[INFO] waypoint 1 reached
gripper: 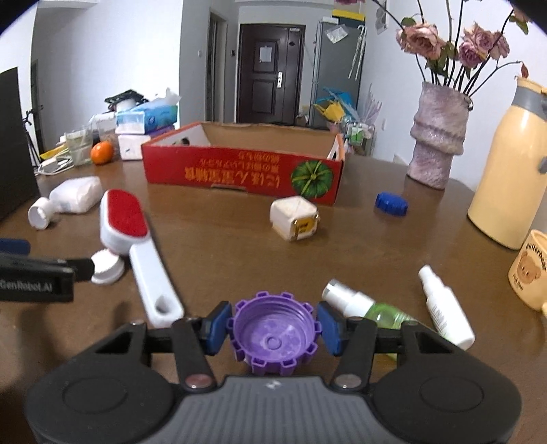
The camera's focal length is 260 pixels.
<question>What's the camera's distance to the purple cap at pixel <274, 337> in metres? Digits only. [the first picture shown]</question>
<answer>0.133</answer>
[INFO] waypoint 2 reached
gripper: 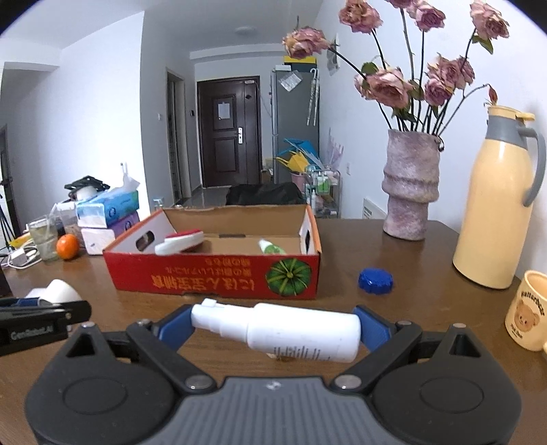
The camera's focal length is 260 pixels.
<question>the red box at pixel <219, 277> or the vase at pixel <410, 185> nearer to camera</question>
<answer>red box</answer>
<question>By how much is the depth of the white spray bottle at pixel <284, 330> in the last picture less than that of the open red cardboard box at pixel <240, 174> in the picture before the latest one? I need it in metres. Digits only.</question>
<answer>0.252</answer>
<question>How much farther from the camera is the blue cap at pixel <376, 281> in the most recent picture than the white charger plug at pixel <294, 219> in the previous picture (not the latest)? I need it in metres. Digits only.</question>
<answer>0.082</answer>
